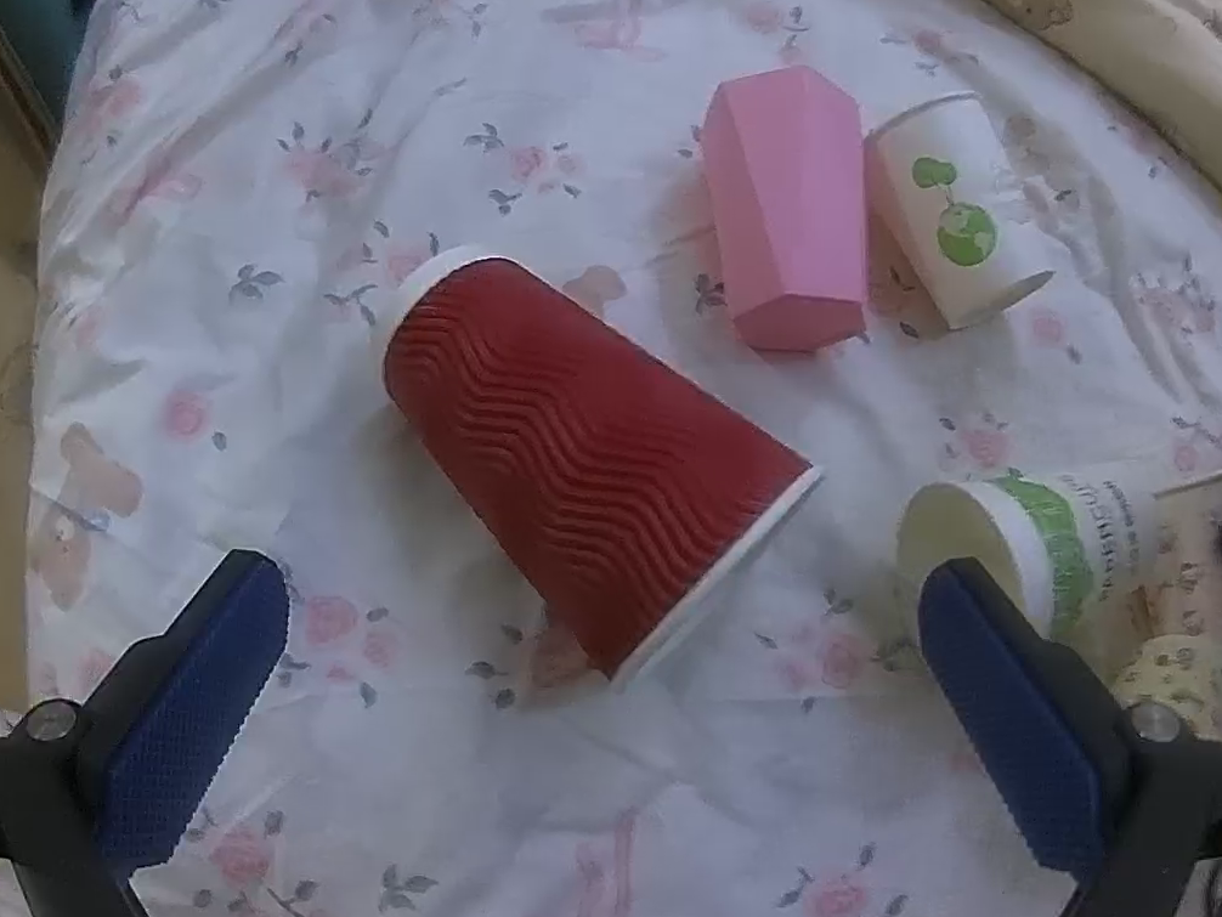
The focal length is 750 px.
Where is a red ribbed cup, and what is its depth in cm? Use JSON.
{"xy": [627, 491], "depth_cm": 18.0}
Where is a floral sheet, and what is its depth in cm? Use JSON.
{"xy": [464, 9], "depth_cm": 35.0}
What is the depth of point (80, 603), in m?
0.201
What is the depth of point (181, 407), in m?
0.243
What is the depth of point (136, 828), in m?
0.059
